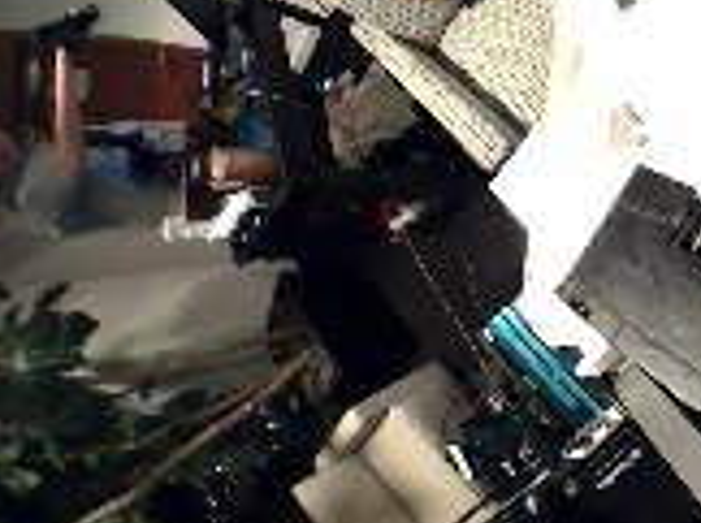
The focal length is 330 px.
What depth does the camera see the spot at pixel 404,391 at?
Close to 132.8 centimeters.
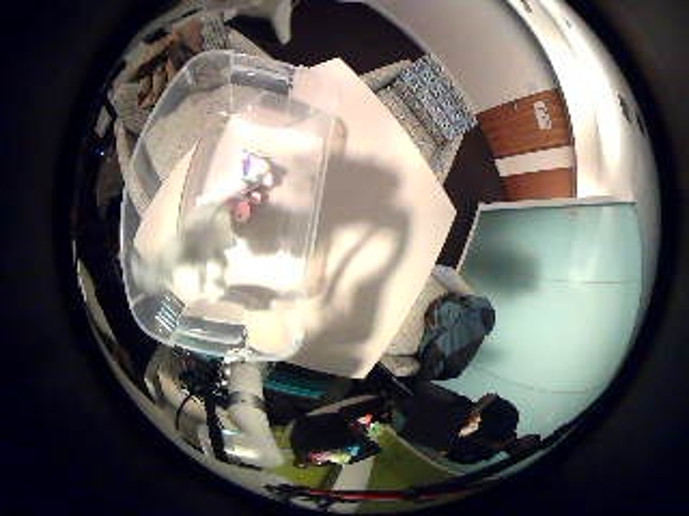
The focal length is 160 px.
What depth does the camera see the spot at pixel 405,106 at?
Close to 107.0 centimeters.
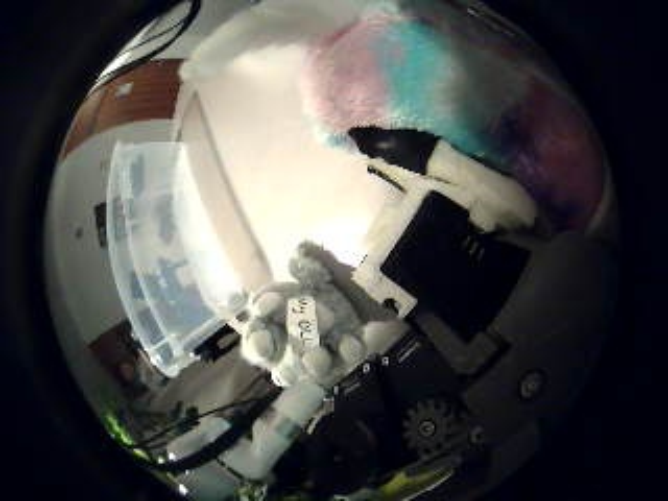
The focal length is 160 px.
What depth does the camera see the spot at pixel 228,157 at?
Close to 16.5 centimeters.
